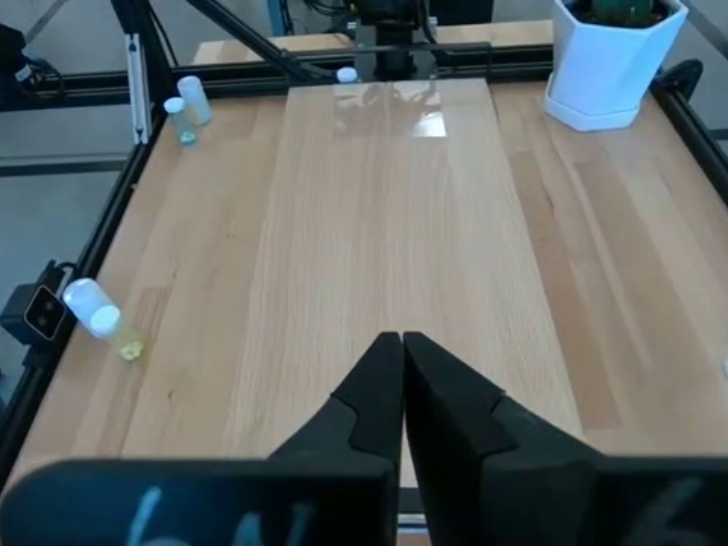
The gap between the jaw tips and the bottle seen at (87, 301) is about seventeen inches.
